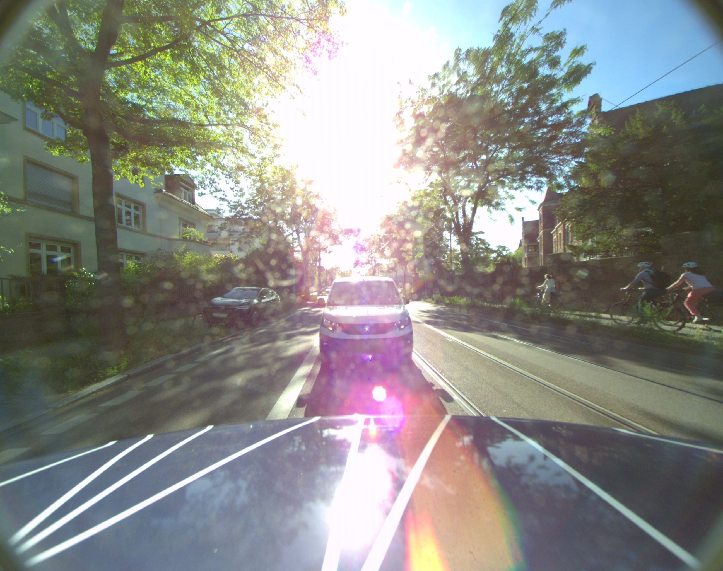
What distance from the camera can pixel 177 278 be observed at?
13.5m

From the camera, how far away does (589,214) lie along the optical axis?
14.2 meters

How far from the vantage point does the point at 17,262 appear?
10.1 meters

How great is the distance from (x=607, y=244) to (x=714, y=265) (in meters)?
11.8

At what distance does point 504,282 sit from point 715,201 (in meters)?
9.00

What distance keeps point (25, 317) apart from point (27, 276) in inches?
240

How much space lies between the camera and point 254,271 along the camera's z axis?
26.5 meters

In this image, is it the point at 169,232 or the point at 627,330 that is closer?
the point at 627,330

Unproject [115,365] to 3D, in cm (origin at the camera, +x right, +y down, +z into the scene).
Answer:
(-486, 152, 498)

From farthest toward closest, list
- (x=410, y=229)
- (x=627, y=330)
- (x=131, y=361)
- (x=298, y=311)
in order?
(x=410, y=229), (x=298, y=311), (x=627, y=330), (x=131, y=361)

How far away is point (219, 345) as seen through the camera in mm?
7711

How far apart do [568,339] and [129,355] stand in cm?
1115

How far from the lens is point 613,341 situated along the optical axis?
6.64 meters

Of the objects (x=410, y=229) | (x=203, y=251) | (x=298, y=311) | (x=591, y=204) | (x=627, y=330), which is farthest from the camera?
(x=410, y=229)

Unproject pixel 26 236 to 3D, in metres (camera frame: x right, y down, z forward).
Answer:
(-13.83, -2.11, 10.43)

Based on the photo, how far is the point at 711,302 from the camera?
252 inches

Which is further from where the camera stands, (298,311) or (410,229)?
(410,229)

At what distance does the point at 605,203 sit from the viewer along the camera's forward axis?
1304 centimetres

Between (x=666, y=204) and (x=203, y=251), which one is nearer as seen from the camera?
(x=666, y=204)

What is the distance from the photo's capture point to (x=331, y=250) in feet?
140

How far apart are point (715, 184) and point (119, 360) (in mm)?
21034

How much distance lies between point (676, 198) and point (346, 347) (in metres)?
15.1

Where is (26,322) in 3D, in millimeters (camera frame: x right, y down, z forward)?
(-8499, 872, 6419)
